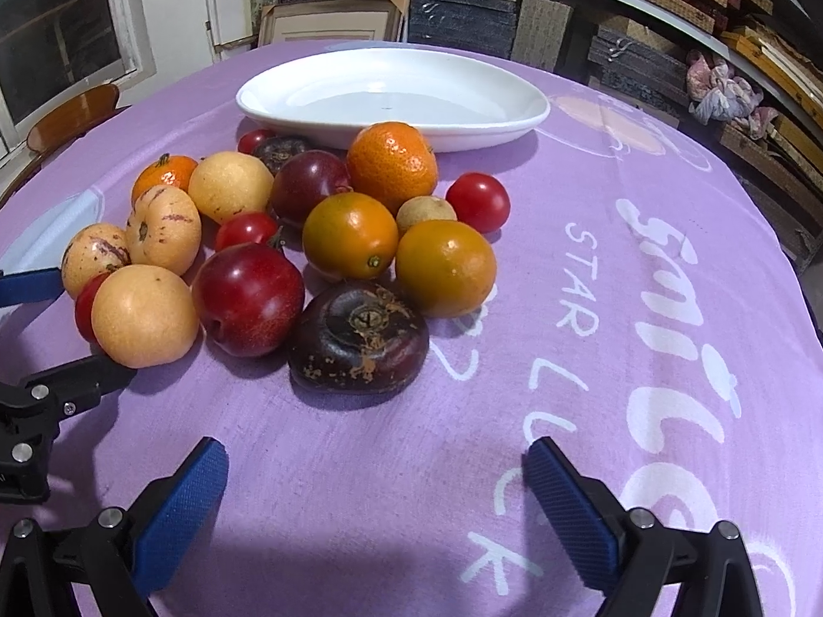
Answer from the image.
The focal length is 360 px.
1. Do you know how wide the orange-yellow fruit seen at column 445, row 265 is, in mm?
It measures about 37 millimetres.
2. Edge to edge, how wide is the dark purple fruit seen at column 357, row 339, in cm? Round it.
roughly 5 centimetres
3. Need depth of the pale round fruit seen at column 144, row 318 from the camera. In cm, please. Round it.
Somewhere near 11 centimetres.
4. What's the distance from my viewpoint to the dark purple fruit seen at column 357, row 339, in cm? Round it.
The depth is 12 centimetres.
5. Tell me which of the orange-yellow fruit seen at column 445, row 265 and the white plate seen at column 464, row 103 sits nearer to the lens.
The orange-yellow fruit sits closer.
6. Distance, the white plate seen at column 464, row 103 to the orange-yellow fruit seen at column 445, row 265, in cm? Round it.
Around 26 centimetres.
